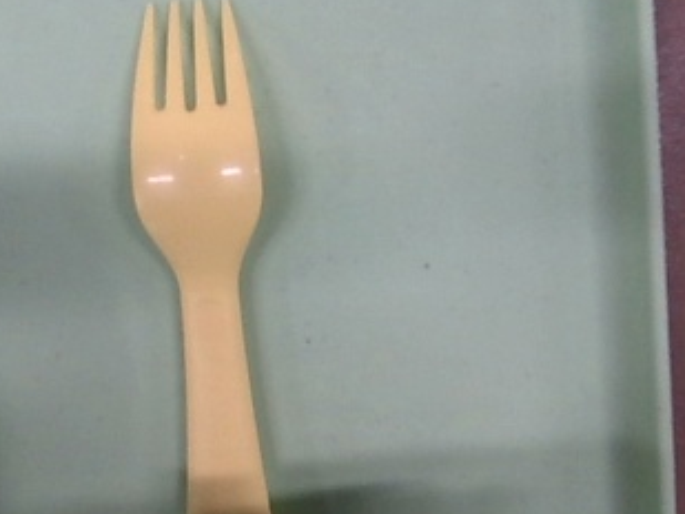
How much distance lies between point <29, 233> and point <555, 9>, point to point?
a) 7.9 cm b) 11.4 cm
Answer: b) 11.4 cm
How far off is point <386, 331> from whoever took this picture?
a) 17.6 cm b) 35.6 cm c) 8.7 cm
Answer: a) 17.6 cm
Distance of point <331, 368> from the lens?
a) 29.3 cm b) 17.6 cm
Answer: b) 17.6 cm
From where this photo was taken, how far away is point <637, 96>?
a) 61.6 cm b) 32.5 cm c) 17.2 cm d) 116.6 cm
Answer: c) 17.2 cm
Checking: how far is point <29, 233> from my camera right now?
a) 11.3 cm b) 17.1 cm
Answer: b) 17.1 cm
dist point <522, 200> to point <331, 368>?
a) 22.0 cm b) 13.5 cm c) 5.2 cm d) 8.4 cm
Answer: c) 5.2 cm
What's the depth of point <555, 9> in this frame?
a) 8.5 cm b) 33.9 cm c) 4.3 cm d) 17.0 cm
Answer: d) 17.0 cm
